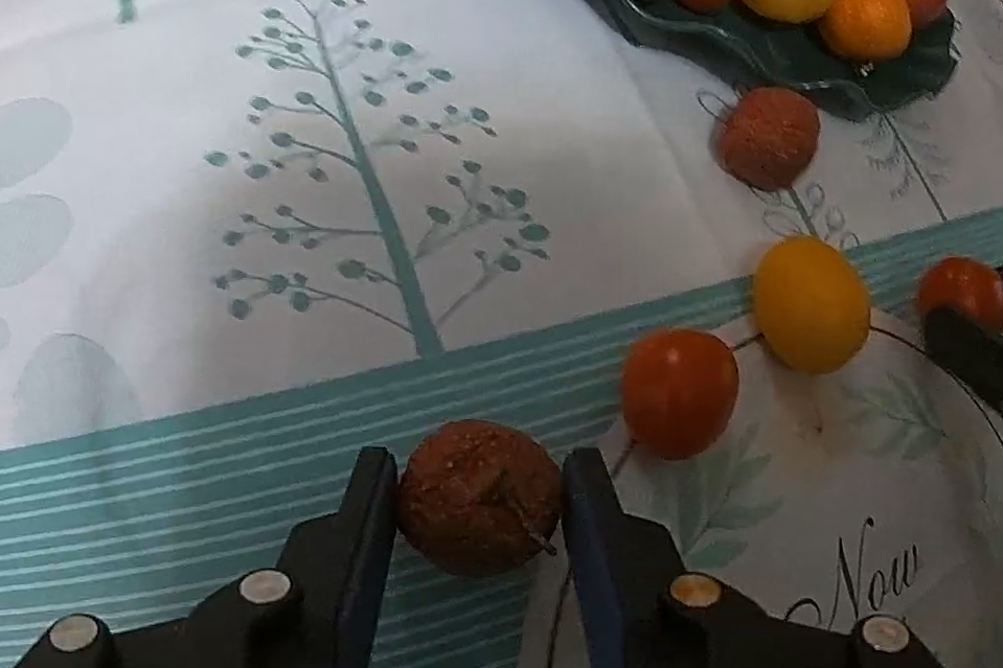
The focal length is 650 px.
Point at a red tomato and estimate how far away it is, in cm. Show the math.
Position in the image: (679, 373)
Endpoints: (680, 329), (680, 458)
Size in pixels = 458 - 329 = 129 px
Physical size ~ 2.9 cm
Depth = focal length * physical size / size in pixels = 650 * 2.9 / 129 = 14.6 cm
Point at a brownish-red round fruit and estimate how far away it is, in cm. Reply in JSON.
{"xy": [481, 496], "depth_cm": 10.9}
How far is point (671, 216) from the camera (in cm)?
17.8
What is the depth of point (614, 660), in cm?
7.4
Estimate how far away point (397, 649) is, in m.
0.124
